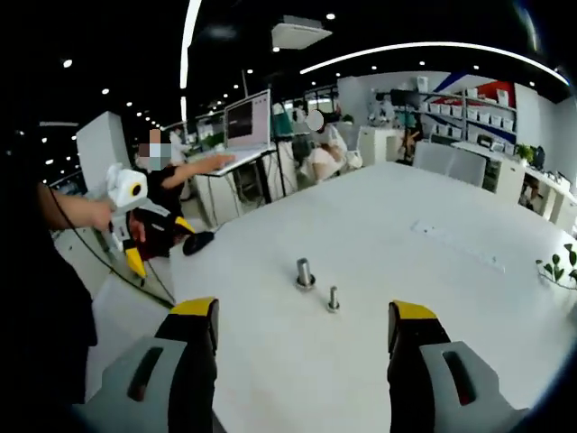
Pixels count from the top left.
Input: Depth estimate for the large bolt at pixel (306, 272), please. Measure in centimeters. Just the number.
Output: 31.8
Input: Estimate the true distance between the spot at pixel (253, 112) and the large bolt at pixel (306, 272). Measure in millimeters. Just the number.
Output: 715
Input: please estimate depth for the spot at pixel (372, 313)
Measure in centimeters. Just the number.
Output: 26.9
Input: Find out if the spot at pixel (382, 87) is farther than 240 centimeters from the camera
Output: yes
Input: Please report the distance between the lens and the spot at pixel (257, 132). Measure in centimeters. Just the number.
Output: 72.7
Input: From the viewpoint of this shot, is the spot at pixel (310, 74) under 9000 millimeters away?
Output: yes
